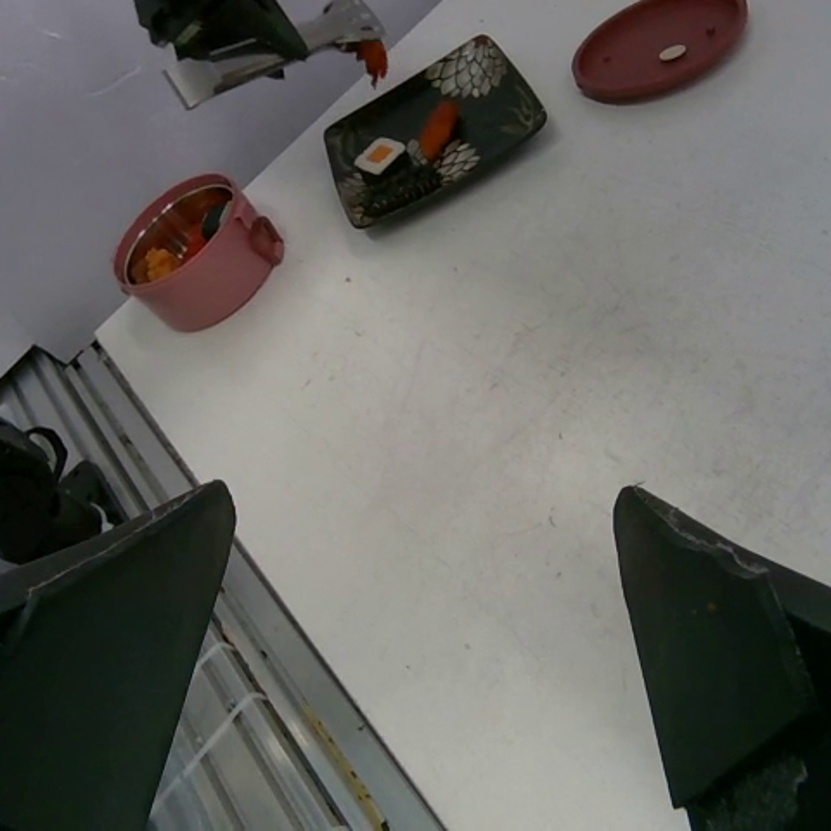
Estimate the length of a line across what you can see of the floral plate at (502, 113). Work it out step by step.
Actual span ≈ 19.5 cm
Edges: (338, 189), (521, 77)
Span in pixels = sqrt((521 - 338)^2 + (189 - 77)^2) = 215 px
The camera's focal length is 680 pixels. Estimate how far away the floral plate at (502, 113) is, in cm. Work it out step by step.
Distance from the camera = focal length * actual span / span in pixels = 680 * 19.5 / 215 = 61.7 cm
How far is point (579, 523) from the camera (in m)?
0.40
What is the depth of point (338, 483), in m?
0.49
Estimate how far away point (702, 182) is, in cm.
48.9
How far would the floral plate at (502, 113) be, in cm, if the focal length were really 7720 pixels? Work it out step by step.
Distance from the camera = focal length * actual span / span in pixels = 7720 * 19.5 / 215 = 700.2 cm
